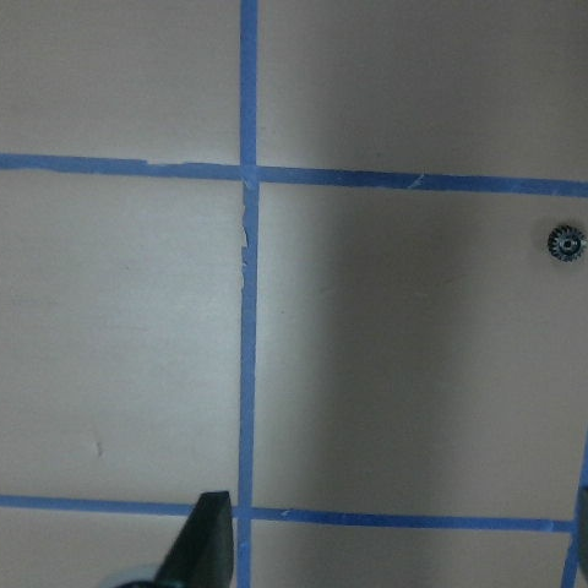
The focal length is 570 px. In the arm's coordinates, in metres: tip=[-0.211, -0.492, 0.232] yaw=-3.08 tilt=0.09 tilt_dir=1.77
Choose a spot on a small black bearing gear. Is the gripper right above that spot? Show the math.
Small black bearing gear: at (567, 244)
Where the gripper would land: (374, 317)
Gap right in the picture ≈ 0.123 m
Gap up in the picture ≈ 0.047 m
Picture right, in the arm's axes = (cos(yaw), sin(yaw)) = (cos(-3.08), sin(-3.08)) = (-0.998, -0.062)
Picture up, in the arm's axes = (-sin(yaw), cos(yaw)) = (0.062, -0.998)
Move = gap right × picture right + gap up × picture up = 0.123 × (-0.998, -0.062) + 0.047 × (0.062, -0.998) = (-0.120, -0.055) m
Goal = tip + move = (-0.211, -0.492) + (-0.120, -0.055) = (-0.331, -0.547) m
Distance to move = √((-0.120)² + (-0.055)²) = 0.132 m
Lined up (within 0.02 m)? 0.132 ≥ 0.02, so no
